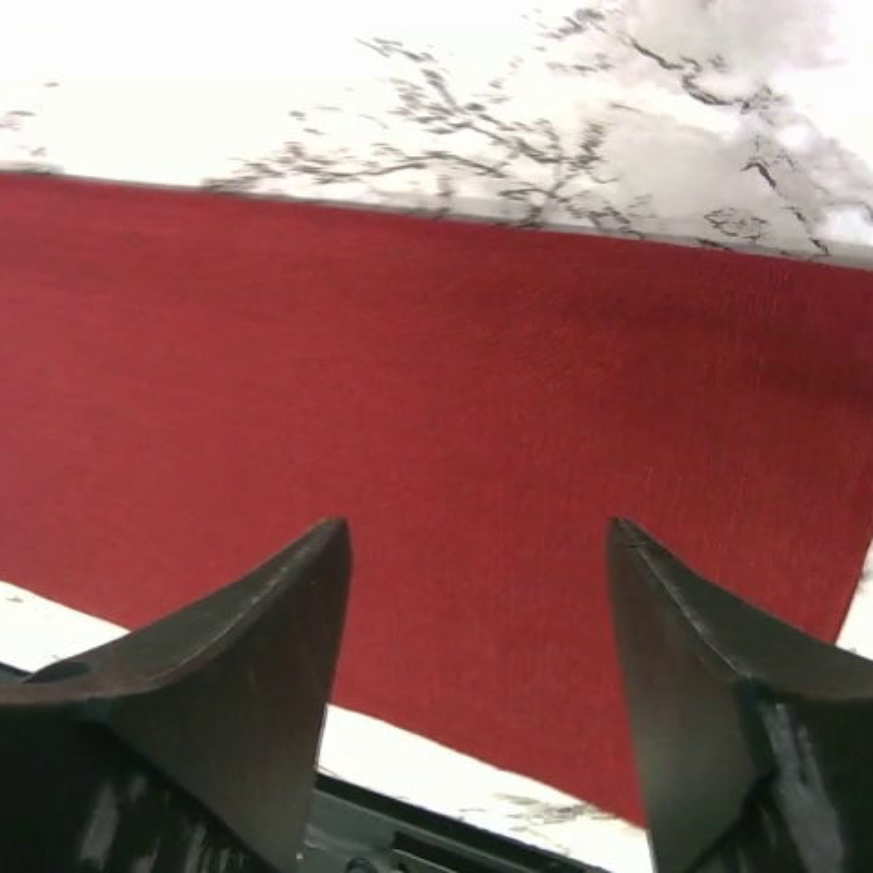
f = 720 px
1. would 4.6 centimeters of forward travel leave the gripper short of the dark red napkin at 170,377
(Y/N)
Y
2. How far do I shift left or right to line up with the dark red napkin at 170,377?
With respect to the gripper tips, the lateral displacement of the dark red napkin at 170,377 is 12.2 centimeters to the left.
